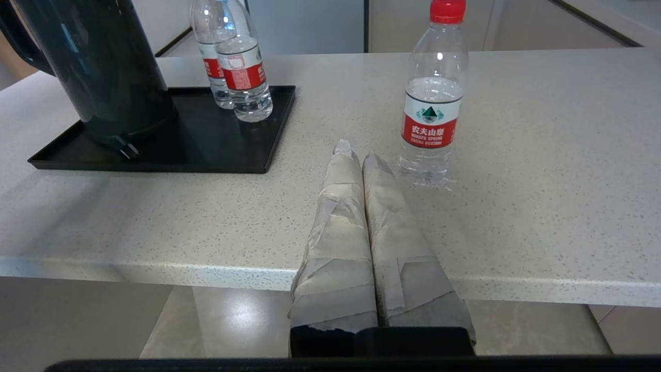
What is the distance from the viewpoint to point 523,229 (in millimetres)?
362

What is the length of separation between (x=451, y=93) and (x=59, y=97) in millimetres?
749

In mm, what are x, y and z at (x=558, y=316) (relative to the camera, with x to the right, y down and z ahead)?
(794, 447, 1148)

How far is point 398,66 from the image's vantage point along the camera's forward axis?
26.63 inches

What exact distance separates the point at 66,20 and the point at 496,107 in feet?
2.06

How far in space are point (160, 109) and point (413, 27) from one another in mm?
1557

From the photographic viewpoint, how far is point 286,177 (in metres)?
0.44

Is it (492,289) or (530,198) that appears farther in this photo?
(530,198)

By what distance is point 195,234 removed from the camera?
0.38 m

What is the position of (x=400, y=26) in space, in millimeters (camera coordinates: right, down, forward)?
(362, -854, 1724)

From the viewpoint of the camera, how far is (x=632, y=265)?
0.33 m

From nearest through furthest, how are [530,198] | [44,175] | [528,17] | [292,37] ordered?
1. [530,198]
2. [44,175]
3. [528,17]
4. [292,37]

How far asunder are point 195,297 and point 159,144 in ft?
3.15

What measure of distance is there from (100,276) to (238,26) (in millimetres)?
364

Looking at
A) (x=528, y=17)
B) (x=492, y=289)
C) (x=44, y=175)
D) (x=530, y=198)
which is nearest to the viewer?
(x=492, y=289)

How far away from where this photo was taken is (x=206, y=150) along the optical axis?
494 millimetres

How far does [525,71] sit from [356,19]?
123.2 cm

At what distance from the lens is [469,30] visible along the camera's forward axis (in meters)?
1.72

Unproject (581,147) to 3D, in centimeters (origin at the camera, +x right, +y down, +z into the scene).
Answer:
(35.3, -5.9, 46.2)

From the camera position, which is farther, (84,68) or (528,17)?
(528,17)

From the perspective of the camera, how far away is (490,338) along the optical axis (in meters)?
1.11

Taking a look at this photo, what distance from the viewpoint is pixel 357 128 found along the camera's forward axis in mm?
520

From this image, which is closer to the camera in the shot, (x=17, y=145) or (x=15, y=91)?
(x=17, y=145)
